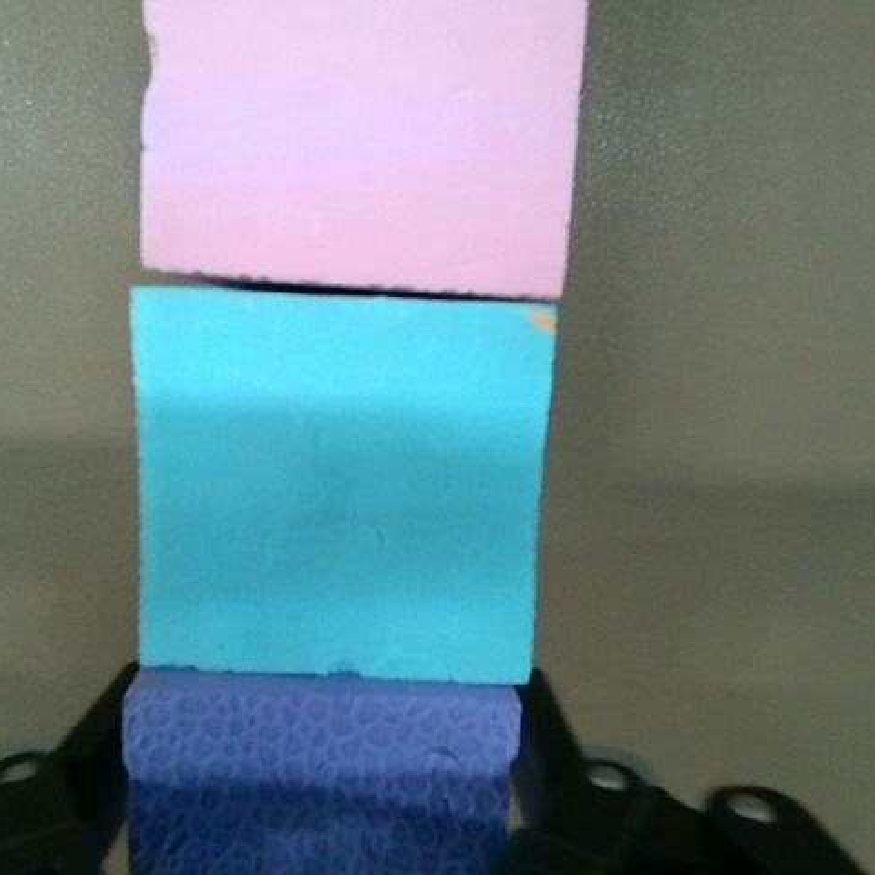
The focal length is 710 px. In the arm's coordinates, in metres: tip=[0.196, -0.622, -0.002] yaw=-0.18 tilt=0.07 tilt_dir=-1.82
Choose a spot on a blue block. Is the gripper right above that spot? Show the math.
Blue block: at (343, 447)
Going straight down, the gripper lands at: (336, 697)
Error right in the image ~ 0.007 m
Error up in the image ~ 0.070 m
Image right, in the arm's axes = (cos(yaw), sin(yaw)) = (cos(-0.18), sin(-0.18)) = (0.984, -0.179)
Image up, in the arm's axes = (-sin(yaw), cos(yaw)) = (0.179, 0.984)
Move = error right * image right + error up * image up = 0.007 * (0.984, -0.179) + 0.070 * (0.179, 0.984) = (0.019, 0.068) m
New position = tip + move = (0.196, -0.622) + (0.019, 0.068) = (0.215, -0.554) m
Distance to move = sqrt(0.019**2 + 0.068**2) = 0.071 m
Lined up (within 0.02 m)? 0.071 >= 0.02, so no
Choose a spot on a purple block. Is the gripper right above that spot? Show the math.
Purple block: at (261, 773)
Going straight down, the gripper lands at: (336, 697)
Error right in the image ~ -0.007 m
Error up in the image ~ 0.021 m (measured parallel to the ground, though from here the point appears below the landing spot)
Image right, in the arm's axes = (cos(yaw), sin(yaw)) = (cos(-0.18), sin(-0.18)) = (0.984, -0.179)
Image up, in the arm's axes = (-sin(yaw), cos(yaw)) = (0.179, 0.984)
Move = error right * image right + error up * image up = -0.007 * (0.984, -0.179) + 0.021 * (0.179, 0.984) = (-0.003, 0.022) m
New position = tip + move = (0.196, -0.622) + (-0.003, 0.022) = (0.193, -0.600) m
Distance to move = sqrt((-0.003)**2 + 0.022**2) = 0.022 m
Lined up (within 0.02 m)? 0.022 >= 0.02, so no
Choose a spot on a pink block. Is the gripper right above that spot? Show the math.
Pink block: at (370, 144)
Going straight down, the gripper lands at: (336, 697)
Error right in the image ~ 0.012 m
Error up in the image ~ 0.112 m
Image right, in the arm's axes = (cos(yaw), sin(yaw)) = (cos(-0.18), sin(-0.18)) = (0.984, -0.179)
Image up, in the arm's axes = (-sin(yaw), cos(yaw)) = (0.179, 0.984)
Move = error right * image right + error up * image up = 0.012 * (0.984, -0.179) + 0.112 * (0.179, 0.984) = (0.032, 0.108) m
New position = tip + move = (0.196, -0.622) + (0.032, 0.108) = (0.228, -0.514) m
Distance to move = sqrt(0.032**2 + 0.108**2) = 0.113 m
Lined up (within 0.02 m)? 0.113 >= 0.02, so no
